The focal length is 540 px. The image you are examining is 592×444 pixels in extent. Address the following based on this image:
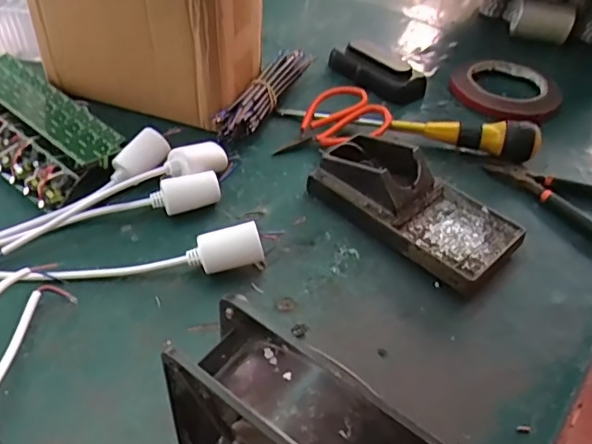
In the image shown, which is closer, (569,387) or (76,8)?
(569,387)

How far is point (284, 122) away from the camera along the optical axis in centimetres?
52.5

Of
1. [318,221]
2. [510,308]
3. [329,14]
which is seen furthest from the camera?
[329,14]

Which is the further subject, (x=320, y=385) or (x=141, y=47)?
(x=141, y=47)

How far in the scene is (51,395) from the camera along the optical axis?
1.045 ft

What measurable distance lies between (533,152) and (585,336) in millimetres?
186

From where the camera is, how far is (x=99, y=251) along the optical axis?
15.67 inches

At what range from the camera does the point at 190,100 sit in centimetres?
49.1

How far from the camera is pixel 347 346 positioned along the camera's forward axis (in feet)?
1.181

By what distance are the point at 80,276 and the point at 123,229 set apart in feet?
0.177

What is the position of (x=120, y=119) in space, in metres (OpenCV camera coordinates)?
(-0.170, -0.099, 0.519)

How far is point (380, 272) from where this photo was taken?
405mm

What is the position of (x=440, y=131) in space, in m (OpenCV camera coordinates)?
(0.134, -0.084, 0.507)

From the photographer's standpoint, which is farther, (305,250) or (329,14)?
(329,14)

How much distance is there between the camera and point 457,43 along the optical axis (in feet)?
2.331

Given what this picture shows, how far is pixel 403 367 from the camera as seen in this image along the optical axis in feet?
1.152

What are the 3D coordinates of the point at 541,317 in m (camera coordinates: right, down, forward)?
(0.174, 0.068, 0.391)

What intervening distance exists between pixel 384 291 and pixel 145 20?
290mm

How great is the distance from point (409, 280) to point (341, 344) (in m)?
0.079

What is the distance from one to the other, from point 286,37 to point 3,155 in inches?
14.57

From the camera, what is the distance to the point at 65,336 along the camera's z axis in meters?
0.346

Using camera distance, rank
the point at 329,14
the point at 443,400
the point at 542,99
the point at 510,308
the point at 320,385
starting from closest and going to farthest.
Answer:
the point at 320,385 < the point at 443,400 < the point at 510,308 < the point at 542,99 < the point at 329,14

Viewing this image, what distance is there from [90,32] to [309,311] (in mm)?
307
